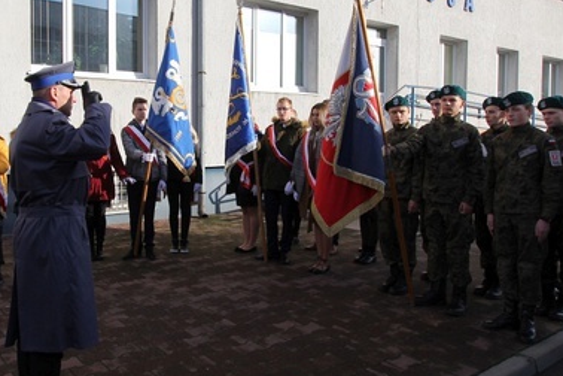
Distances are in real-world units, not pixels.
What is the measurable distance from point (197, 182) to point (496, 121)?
3.86 meters

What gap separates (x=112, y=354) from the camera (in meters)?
4.28

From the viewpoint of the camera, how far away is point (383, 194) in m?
5.96

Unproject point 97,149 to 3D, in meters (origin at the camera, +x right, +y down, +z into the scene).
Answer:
(-0.98, -0.20, 3.06)

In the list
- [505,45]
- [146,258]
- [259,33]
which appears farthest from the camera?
[505,45]

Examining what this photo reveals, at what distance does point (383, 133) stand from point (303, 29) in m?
6.82

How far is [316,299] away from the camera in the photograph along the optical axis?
19.6 ft

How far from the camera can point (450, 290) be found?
263 inches

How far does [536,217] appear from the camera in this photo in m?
5.20

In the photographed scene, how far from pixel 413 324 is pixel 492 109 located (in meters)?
2.40

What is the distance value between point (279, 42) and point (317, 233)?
5557 mm

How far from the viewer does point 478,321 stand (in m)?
5.64

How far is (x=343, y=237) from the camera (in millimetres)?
9365

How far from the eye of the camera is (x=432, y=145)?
5.96 metres

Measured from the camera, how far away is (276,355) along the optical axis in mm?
4471

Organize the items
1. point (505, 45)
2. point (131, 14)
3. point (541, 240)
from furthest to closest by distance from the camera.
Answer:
point (505, 45) → point (131, 14) → point (541, 240)

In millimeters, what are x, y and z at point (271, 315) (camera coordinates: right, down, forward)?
(-106, 1125, 5379)

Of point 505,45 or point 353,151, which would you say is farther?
point 505,45

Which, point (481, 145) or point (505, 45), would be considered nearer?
point (481, 145)

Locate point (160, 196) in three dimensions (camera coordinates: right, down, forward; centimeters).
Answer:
(-174, 12, 831)

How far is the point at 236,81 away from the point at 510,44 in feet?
38.8

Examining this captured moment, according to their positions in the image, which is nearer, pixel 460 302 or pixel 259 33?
pixel 460 302

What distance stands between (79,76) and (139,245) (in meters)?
3.09
